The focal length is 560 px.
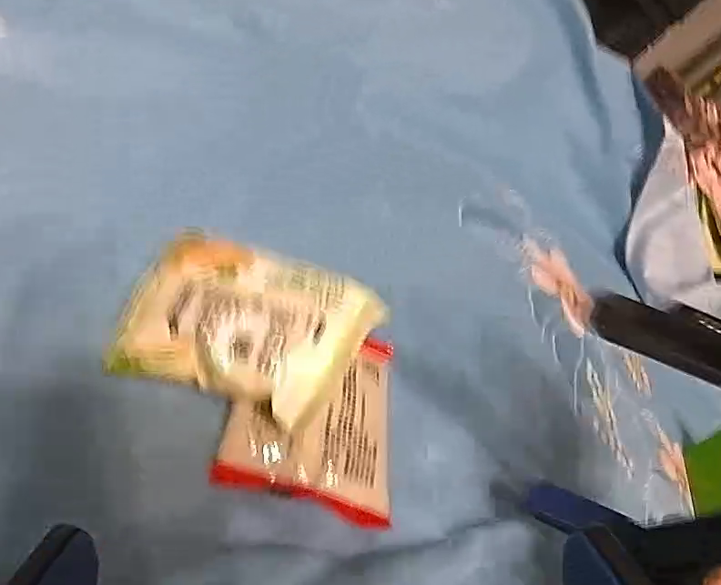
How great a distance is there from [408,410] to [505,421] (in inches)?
2.86

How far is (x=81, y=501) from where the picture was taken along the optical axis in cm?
13.0

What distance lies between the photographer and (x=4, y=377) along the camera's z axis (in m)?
0.137

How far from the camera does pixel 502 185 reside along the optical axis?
0.521 metres

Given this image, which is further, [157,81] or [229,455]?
[157,81]

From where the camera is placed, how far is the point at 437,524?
205mm

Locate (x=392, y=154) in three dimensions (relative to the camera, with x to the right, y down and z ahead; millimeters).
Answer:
(24, -103, 406)

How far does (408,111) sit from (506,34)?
7.18 inches

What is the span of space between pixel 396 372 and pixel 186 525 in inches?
4.99

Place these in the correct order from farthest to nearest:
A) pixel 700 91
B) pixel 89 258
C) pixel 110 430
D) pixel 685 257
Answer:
pixel 700 91 > pixel 685 257 > pixel 89 258 > pixel 110 430

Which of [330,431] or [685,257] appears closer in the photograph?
[330,431]

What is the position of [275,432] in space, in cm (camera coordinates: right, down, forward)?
(-2.8, 4.6, 17.9)

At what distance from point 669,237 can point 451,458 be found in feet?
2.045

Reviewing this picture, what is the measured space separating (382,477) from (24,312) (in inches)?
5.36

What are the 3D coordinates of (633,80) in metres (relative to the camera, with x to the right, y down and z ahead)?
(0.357, -0.290, 0.640)

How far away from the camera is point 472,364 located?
29.6 cm

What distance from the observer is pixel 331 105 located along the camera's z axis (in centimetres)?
39.1

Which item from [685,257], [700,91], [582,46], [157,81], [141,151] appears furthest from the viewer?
[700,91]

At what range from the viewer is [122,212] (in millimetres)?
207

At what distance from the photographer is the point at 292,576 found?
0.504ft

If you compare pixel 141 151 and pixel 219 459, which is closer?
pixel 219 459

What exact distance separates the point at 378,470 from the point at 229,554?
6.5cm

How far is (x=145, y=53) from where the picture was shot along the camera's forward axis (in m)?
0.283
